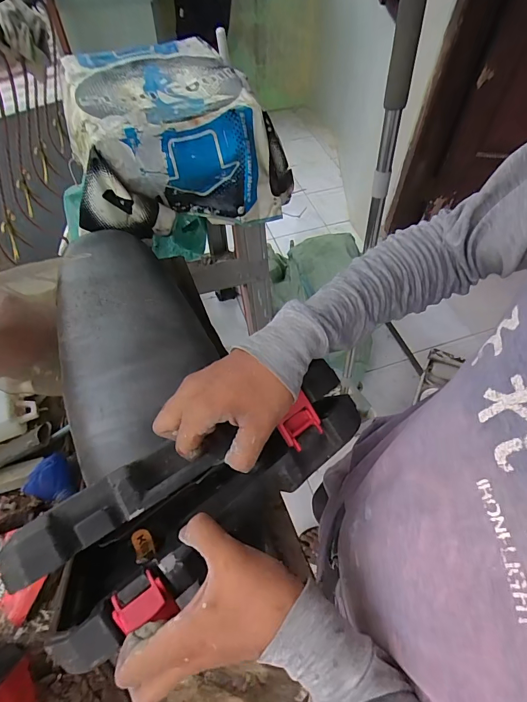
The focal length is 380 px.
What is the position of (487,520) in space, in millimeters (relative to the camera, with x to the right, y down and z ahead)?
(121, 92, 208)

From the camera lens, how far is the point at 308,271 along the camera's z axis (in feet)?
4.66

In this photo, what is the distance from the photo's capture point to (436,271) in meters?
0.36

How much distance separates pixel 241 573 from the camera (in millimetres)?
258

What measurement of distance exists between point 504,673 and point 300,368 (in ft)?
0.67

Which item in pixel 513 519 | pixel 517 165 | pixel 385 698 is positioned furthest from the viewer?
pixel 517 165

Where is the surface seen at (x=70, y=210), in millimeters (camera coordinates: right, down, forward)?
(-636, -464, 1266)

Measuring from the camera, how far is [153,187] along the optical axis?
2.652 ft

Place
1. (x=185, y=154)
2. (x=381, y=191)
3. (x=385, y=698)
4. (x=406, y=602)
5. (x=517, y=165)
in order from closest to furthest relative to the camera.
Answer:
(x=385, y=698), (x=406, y=602), (x=517, y=165), (x=381, y=191), (x=185, y=154)

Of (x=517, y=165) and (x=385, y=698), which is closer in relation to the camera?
(x=385, y=698)

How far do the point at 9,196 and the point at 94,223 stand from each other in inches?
38.07

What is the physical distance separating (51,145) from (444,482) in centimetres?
221.2

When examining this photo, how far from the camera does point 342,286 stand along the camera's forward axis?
1.094 ft

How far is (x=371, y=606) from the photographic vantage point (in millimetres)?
294

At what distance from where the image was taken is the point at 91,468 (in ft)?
1.88

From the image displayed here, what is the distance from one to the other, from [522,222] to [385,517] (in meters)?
0.24

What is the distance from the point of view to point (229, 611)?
0.25 metres

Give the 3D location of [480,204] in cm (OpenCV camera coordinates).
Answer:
(17.9, -12.0, 31.6)

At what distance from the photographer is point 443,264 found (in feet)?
1.18

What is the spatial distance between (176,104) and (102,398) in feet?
2.02

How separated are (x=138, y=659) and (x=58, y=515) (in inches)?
4.37

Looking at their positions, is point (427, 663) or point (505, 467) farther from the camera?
point (427, 663)
